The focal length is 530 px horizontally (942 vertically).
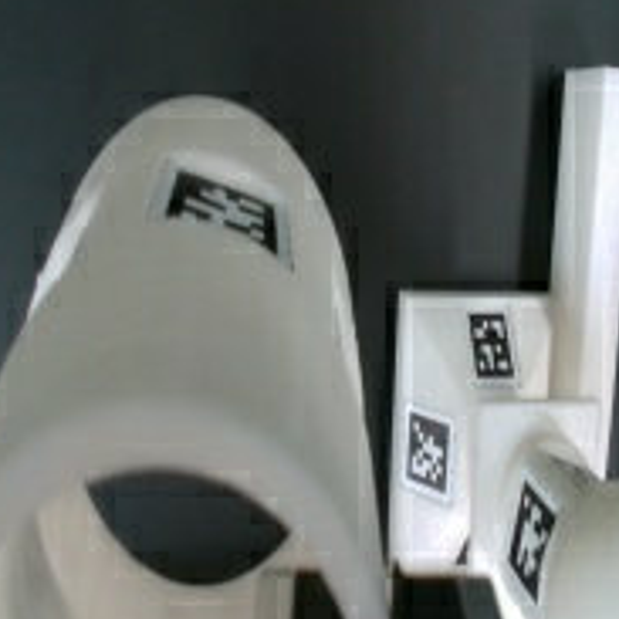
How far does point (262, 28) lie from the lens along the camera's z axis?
24.4 centimetres

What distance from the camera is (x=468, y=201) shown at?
27.1 centimetres

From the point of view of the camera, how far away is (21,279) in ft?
0.78

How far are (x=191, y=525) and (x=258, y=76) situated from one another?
0.12m

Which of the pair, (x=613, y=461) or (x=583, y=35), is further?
(x=613, y=461)

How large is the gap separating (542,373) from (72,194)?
0.23 meters

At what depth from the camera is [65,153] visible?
0.24 m

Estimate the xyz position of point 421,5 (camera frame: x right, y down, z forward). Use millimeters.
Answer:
(54, -82, 256)

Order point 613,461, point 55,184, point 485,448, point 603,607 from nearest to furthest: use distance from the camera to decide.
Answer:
point 603,607
point 485,448
point 55,184
point 613,461

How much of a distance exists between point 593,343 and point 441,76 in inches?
4.15

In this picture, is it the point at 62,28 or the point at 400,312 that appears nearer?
the point at 62,28

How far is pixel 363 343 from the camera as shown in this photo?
26.9 centimetres

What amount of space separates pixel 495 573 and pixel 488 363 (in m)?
0.06

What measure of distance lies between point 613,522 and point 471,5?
15.9cm

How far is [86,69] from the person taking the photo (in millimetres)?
234

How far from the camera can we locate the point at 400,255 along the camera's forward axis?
0.27 meters

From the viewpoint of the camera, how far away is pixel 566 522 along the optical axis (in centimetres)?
17.7

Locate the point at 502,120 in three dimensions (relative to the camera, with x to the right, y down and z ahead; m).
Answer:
(0.098, -0.054, 0.269)

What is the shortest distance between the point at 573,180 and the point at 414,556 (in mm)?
134

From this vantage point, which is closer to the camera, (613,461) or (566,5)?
(566,5)

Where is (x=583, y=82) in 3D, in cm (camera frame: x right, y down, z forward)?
(13.5, -6.3, 25.9)

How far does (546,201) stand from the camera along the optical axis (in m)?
0.28

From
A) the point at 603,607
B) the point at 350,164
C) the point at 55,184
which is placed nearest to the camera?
the point at 603,607
